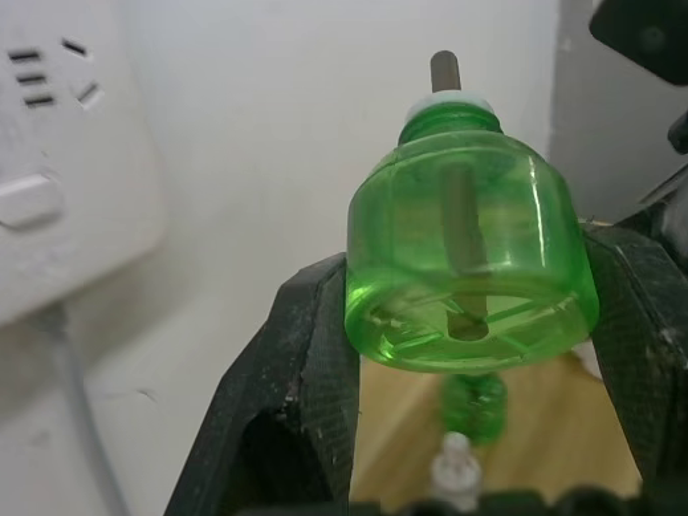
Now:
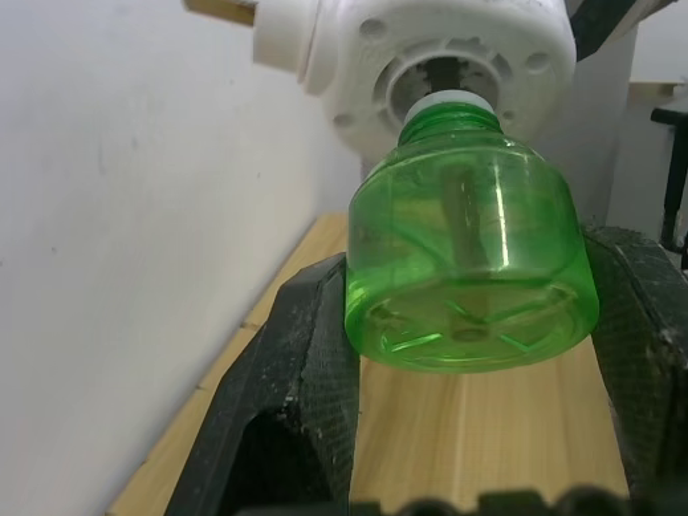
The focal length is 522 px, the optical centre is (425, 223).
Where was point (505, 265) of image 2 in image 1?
moved
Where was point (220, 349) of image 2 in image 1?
hidden
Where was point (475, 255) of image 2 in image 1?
moved
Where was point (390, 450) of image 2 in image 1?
[581, 473]
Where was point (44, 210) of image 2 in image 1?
[305, 182]
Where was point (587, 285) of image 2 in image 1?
on the gripper
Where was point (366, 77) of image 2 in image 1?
moved
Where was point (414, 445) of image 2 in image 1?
[608, 475]
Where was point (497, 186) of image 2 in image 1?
moved
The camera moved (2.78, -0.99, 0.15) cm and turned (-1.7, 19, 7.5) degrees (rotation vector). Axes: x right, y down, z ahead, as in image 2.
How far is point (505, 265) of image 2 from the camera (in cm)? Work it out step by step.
Match in image 1: it moved, so can't triangulate
Estimated depth ≈ 7.6 cm
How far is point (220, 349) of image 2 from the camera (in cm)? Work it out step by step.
Match in image 1: hidden, so can't triangulate
Estimated depth ≈ 42.5 cm
